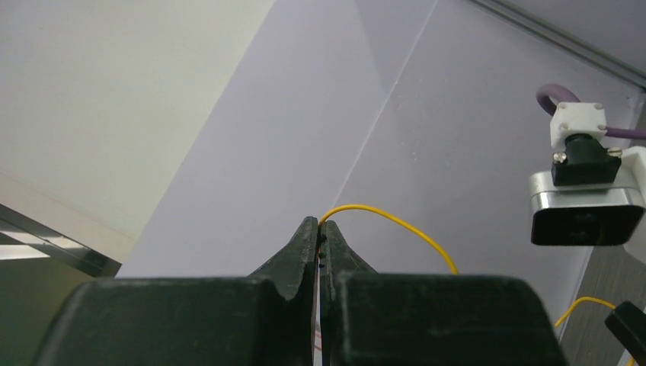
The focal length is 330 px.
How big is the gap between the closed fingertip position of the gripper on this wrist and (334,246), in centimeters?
4.3

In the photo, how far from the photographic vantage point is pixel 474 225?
0.77m

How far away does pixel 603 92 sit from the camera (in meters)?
0.84

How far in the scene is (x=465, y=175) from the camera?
0.78 m

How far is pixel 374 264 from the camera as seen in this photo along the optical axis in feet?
2.43

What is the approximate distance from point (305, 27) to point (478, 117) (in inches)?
18.86

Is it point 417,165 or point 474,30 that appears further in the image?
point 474,30

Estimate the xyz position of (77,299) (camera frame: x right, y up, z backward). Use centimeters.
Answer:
(-2.5, -1.2, -3.4)

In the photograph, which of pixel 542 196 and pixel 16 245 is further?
pixel 16 245

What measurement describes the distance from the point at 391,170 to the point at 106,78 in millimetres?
770

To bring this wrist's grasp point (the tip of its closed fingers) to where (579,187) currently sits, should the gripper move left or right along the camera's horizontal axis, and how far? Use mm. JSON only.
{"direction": "right", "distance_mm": 125}

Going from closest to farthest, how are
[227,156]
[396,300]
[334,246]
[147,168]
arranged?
[396,300] < [334,246] < [227,156] < [147,168]

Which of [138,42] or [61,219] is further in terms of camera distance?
[138,42]

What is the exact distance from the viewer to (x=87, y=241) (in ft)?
2.58

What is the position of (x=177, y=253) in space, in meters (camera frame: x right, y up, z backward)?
(-0.317, -0.149, -0.715)

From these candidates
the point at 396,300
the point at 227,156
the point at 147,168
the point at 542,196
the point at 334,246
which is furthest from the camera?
the point at 147,168

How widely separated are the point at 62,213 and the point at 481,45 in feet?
3.67

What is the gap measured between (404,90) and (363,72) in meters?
0.11

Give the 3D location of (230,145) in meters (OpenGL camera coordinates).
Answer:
(-0.212, 0.092, -0.756)

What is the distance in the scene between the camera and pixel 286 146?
0.76 metres

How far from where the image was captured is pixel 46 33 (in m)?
0.86

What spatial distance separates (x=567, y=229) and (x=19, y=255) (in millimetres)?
1045

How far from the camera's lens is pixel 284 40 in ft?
2.62

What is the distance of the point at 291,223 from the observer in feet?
2.43

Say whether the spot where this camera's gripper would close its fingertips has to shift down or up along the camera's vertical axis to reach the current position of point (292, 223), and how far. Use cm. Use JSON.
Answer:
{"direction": "down", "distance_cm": 6.7}

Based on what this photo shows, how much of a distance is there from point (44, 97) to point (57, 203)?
27.7 centimetres

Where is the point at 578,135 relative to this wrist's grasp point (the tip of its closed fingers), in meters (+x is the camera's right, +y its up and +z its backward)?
(0.129, 0.042, -0.011)
